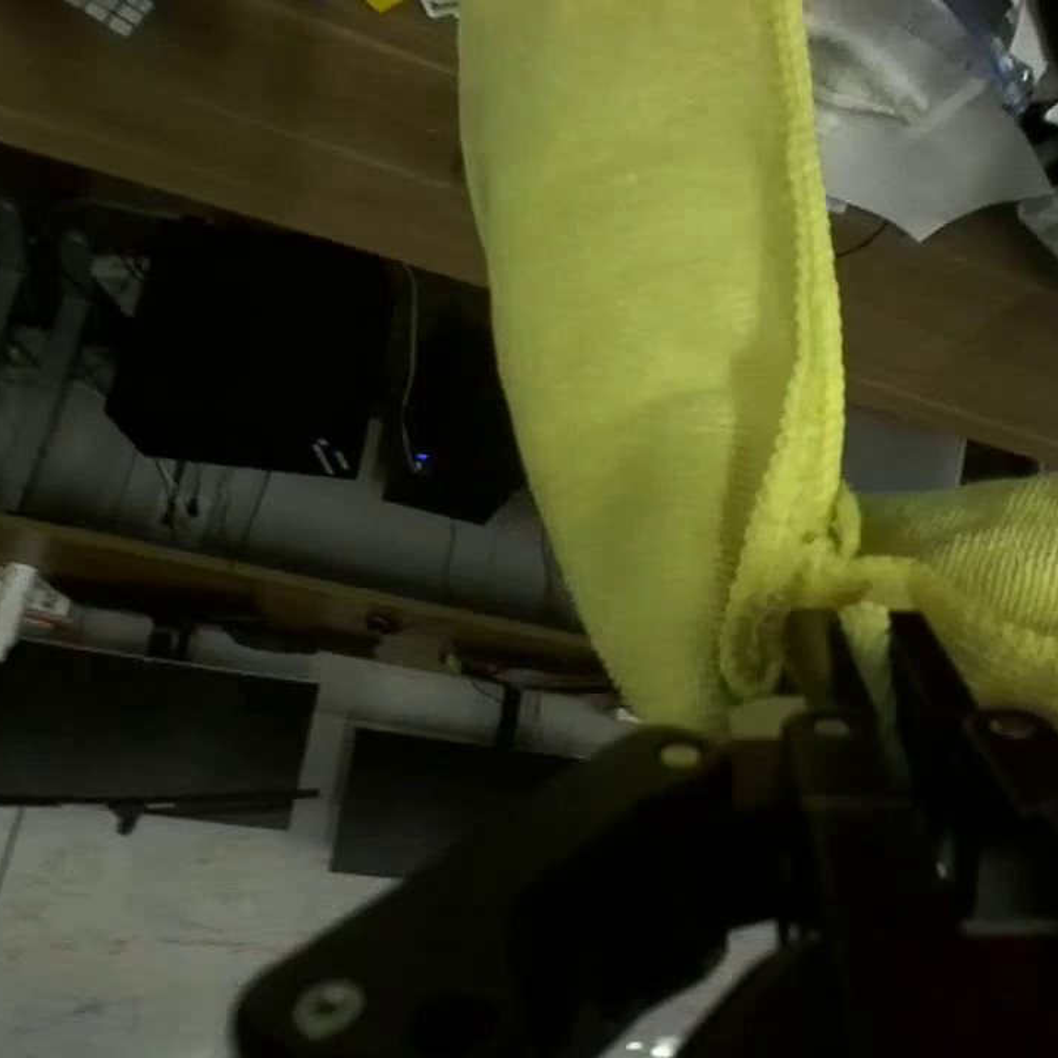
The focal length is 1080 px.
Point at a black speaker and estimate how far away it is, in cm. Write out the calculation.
Position in the image: (246, 376)
Opposite edges: (133, 326), (377, 378)
Apparent span = √((377 − 133)² + (378 − 326)²) = 249 px
True span ≈ 51.7 cm
Depth = focal length × true span / apparent span = 1080 × 51.7 / 249 = 224.2 cm
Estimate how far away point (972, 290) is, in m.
1.207
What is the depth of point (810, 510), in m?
0.171
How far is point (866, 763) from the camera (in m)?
0.121
